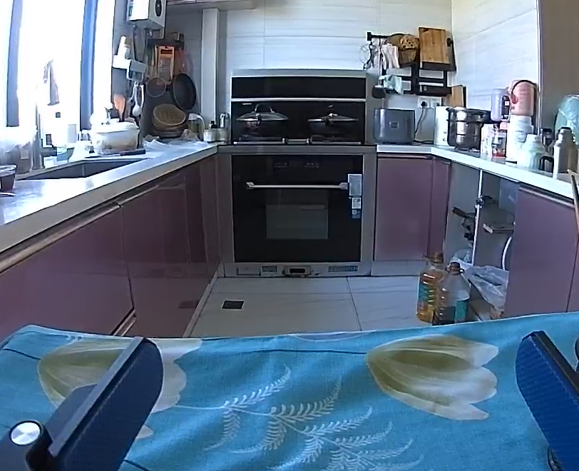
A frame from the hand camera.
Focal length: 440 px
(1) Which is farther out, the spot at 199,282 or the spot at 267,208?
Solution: the spot at 267,208
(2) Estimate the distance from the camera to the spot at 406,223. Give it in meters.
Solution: 2.53m
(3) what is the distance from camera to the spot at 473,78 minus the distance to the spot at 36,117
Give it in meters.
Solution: 1.08m
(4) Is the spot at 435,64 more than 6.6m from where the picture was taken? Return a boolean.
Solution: false
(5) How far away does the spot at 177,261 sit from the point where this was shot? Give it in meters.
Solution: 1.76m
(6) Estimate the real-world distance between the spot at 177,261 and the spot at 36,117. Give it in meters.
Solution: 0.80m
